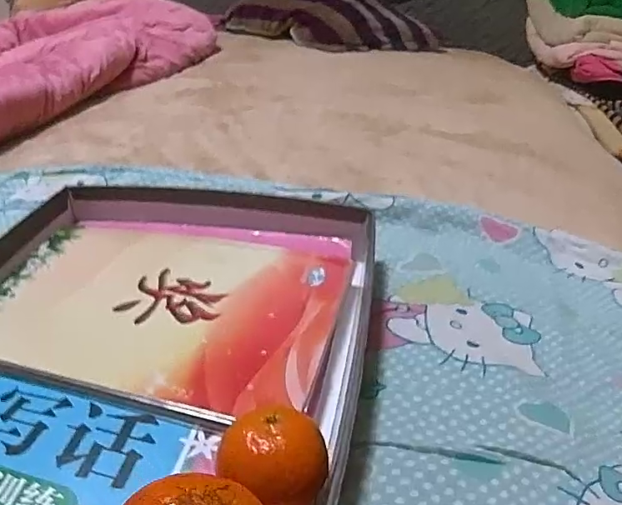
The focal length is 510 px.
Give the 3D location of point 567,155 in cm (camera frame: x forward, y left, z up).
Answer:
(66.4, -36.5, 15.8)

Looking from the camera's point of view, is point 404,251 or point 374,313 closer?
point 374,313

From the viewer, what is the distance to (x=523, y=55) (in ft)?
5.509

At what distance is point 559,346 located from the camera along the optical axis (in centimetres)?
27.8

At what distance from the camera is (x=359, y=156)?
0.535 m

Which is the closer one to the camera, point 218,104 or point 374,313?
point 374,313

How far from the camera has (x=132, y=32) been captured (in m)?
0.957

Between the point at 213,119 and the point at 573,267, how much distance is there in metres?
0.449

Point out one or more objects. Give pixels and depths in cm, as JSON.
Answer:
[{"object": "pink quilt", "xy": [39, 67], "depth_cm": 69.3}, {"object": "pale blue cartoon-cat blanket", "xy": [581, 476], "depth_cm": 19.2}]

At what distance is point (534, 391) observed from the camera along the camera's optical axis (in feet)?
0.788

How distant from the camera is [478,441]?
207mm

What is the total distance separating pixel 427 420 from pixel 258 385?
78 mm

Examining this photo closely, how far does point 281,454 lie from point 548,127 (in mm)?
817

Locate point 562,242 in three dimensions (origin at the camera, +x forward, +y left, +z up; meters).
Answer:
(0.388, -0.205, 0.021)

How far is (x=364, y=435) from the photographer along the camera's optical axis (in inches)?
8.30

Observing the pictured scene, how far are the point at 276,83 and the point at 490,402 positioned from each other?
72.9 centimetres

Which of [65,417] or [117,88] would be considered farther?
[117,88]

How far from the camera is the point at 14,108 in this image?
1.904 ft
